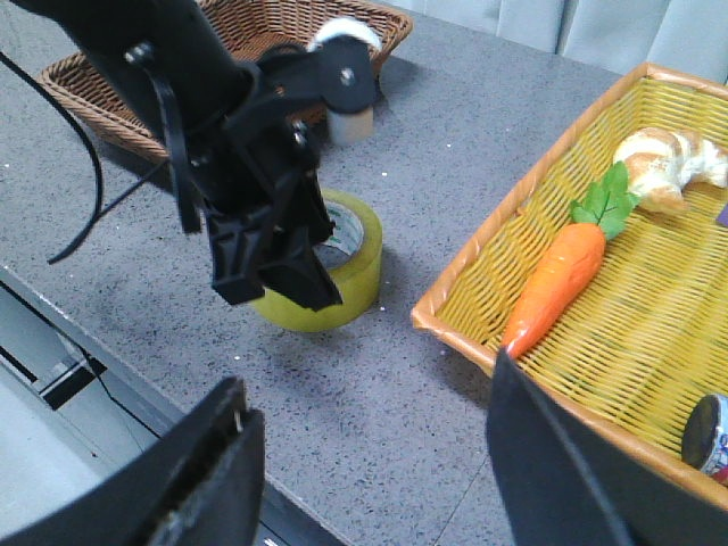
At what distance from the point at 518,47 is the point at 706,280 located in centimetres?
42.3

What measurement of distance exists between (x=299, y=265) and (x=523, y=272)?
196 mm

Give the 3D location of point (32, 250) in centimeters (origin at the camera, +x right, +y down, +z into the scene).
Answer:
(-27.2, -0.7, 46.9)

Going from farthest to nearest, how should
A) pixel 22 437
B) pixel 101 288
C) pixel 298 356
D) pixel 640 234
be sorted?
1. pixel 22 437
2. pixel 640 234
3. pixel 101 288
4. pixel 298 356

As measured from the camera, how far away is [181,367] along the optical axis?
1.283ft

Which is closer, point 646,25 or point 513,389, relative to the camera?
point 513,389

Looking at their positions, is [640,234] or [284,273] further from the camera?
[640,234]

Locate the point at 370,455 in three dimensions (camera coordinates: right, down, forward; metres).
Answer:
(0.006, 0.121, 0.347)

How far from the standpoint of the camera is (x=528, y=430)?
0.09 metres

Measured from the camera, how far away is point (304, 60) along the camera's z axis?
0.890ft

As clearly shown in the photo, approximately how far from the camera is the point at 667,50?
25.48 inches

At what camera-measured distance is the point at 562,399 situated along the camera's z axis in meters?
0.30

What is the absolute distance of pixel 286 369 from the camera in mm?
391

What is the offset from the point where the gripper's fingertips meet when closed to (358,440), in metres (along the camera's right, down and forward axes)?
(-0.004, 0.082, 0.238)

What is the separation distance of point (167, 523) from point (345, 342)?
1.112 ft

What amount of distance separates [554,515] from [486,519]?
0.884ft

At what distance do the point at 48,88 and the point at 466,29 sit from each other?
52.7 cm

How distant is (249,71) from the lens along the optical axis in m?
0.28

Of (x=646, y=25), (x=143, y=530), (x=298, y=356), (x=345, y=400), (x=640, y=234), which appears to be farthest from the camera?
(x=646, y=25)

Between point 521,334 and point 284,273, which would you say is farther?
point 521,334

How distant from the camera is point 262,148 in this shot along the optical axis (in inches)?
11.11

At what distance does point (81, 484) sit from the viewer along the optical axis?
1157mm

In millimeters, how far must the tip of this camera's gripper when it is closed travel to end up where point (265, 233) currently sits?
186

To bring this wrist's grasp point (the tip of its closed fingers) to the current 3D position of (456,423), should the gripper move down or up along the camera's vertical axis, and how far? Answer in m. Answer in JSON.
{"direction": "down", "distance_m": 0.074}

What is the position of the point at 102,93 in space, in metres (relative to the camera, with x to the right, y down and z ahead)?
(-0.268, -0.173, 0.588)

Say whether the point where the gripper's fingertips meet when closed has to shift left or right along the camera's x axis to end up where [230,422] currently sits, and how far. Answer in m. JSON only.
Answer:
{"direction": "left", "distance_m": 0.025}

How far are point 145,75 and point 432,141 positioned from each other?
0.38m
